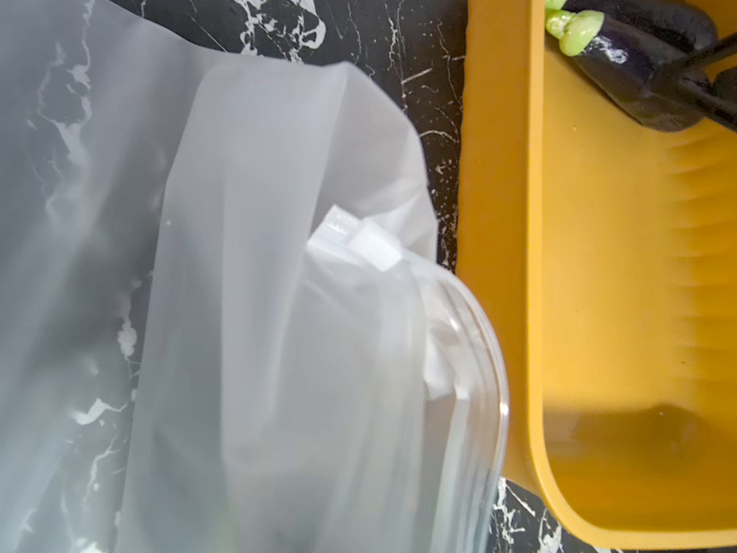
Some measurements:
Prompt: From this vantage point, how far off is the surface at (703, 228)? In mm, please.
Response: Approximately 351 millimeters.

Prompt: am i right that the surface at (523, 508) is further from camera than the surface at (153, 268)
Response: Yes.

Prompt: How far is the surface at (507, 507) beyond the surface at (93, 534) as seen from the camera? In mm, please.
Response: Approximately 119 millimeters.

